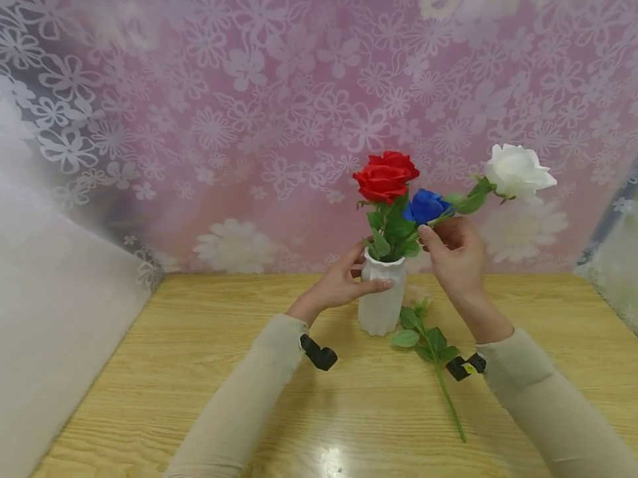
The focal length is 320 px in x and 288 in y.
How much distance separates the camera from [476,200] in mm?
398

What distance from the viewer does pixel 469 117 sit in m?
0.50

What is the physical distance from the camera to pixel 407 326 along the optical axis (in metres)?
0.61

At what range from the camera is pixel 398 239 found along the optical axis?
0.50m

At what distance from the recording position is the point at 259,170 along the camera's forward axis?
0.59m

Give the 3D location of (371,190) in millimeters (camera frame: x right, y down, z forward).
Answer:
(72, -72, 428)

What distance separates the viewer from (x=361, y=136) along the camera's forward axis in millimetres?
523

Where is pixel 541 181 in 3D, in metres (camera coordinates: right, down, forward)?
(0.242, -0.070, 0.331)

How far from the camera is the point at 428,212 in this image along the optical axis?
0.45 m

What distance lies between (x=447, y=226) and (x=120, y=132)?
0.53m

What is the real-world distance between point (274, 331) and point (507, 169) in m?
0.36

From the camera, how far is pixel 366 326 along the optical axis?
0.61 meters

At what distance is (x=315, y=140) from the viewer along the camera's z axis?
541 millimetres

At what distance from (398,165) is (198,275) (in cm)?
57.3

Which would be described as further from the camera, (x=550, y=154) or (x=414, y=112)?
(x=550, y=154)

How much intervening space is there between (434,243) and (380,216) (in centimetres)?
9.5

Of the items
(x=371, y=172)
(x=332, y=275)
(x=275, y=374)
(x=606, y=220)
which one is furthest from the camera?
(x=606, y=220)

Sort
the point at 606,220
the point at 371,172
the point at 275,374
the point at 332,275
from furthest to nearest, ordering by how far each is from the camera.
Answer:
the point at 606,220 > the point at 332,275 > the point at 371,172 > the point at 275,374

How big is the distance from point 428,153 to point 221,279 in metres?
0.56

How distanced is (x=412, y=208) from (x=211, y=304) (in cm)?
48.9

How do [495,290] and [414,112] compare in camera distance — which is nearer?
[414,112]

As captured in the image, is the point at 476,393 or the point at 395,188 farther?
the point at 476,393

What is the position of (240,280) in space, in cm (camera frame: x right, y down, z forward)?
(-18.6, 11.1, 77.7)
